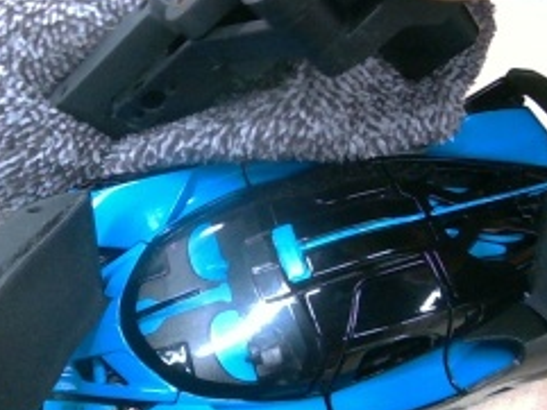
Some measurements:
### At what distance from the camera does the cloth seen at (148, 143) appear, in meters? Answer in JSON.
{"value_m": 0.105}

### Depth of the spot at (289, 30) from the viewer, in meters? Answer in JSON.
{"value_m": 0.073}

### Quick one: depth of the spot at (246, 383), in meters? Answer in JSON.
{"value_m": 0.089}

### I want to know how far the spot at (205, 220) is from the cloth seen at (148, 143). Use meters. Answer in JSON.
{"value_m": 0.021}

### Camera-to-spot at (205, 220) range, in meters? Answer in JSON.
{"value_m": 0.101}

### What depth does the camera see the spot at (325, 155) at, in meters? Answer in JSON.
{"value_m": 0.105}

### Camera-to-spot at (103, 73) range, in meters? Answer in JSON.
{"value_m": 0.096}

